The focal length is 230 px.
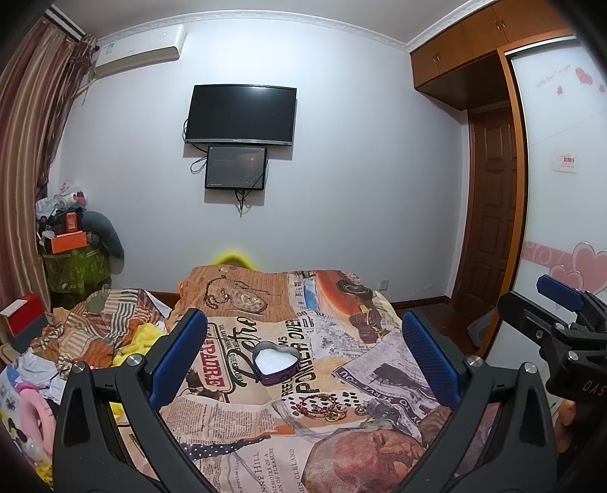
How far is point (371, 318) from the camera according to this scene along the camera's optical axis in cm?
77.5

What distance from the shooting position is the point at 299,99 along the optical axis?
1466 mm

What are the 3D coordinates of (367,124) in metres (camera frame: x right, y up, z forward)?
(0.490, 0.931, 1.603)

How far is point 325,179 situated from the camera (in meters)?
1.626

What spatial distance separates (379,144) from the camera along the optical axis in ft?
5.422

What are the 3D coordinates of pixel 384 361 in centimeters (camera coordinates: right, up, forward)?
(18.9, -27.8, 48.1)

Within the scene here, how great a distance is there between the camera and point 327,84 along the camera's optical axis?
4.842ft

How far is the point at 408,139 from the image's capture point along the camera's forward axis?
1696 mm

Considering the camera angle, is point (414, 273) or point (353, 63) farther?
point (414, 273)

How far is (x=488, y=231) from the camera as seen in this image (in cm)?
159.6

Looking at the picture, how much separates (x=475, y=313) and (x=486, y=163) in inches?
54.54

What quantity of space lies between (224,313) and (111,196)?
4.870ft

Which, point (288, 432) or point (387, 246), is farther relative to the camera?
point (387, 246)

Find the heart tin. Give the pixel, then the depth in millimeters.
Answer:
(276, 363), 440 millimeters

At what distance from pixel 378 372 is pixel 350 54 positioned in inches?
83.99

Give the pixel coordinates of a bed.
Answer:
[266,467]

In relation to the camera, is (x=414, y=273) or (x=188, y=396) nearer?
(x=188, y=396)

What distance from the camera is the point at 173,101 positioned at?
1268mm

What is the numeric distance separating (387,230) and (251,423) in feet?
5.746
